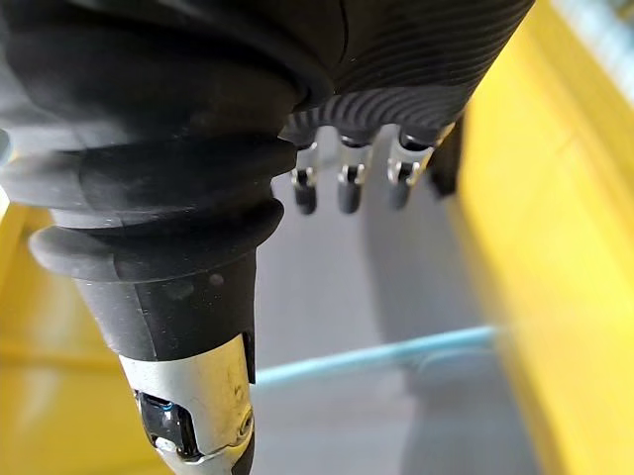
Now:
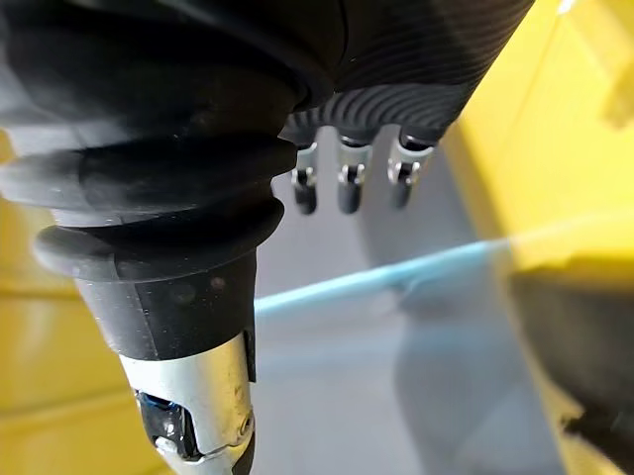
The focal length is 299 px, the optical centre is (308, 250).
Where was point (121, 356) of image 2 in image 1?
on the gripper
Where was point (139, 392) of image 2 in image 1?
on the gripper
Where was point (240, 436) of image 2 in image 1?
on the gripper
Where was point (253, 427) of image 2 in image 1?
on the gripper
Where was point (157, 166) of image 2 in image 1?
on the gripper
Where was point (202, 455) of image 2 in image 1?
on the gripper
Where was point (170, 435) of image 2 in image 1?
on the gripper
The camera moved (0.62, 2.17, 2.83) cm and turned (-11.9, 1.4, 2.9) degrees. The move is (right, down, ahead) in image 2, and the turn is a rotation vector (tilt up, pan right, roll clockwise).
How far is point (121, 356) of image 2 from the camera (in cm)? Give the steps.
In image 1: it moves with the camera, so can't triangulate
Depth by eye ≈ 8.4 cm
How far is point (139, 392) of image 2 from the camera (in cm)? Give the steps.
In image 1: it moves with the camera, so can't triangulate
Depth by eye ≈ 8.7 cm
